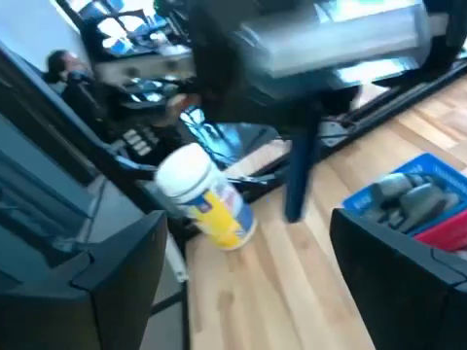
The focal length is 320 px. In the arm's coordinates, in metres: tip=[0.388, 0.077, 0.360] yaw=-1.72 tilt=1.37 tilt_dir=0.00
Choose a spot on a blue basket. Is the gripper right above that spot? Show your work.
Blue basket: pixel (374, 197)
Where the gripper would land: below the picture
Offset right in the picture ≈ 0.041 m
Offset up in the picture ≈ 0.279 m
Picture right, in the arm's axes = (cos(yaw), sin(yaw)) = (cos(-1.72), sin(-1.72)) = (-0.149, -0.989)
Picture up, in the arm's axes = (-sin(yaw), cos(yaw)) = (0.989, -0.149)
Move = offset right × picture right + offset up × picture up = 0.041 × (-0.149, -0.989) + 0.279 × (0.989, -0.149) = (0.270, -0.082) m
Target = tip + move = (0.388, 0.077) + (0.270, -0.082) = (0.658, -0.005) m
Distance to move = √(0.270² + (-0.082)²) = 0.282 m
Lined up (within 0.02 m)? 0.282 ≥ 0.02, so no
